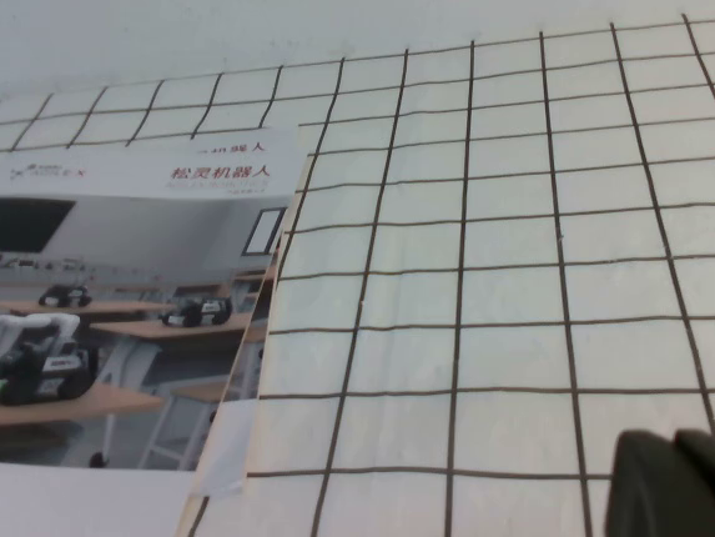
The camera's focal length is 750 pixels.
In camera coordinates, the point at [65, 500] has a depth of 12.5 inches.
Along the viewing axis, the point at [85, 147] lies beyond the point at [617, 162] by 4.4 inches.
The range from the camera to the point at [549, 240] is 15.7 inches.
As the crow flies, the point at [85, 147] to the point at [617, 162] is 14.3 inches.
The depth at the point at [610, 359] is 13.1 inches.
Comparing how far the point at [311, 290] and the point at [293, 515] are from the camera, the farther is the point at [311, 290].
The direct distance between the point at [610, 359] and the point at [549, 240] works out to 3.4 inches.
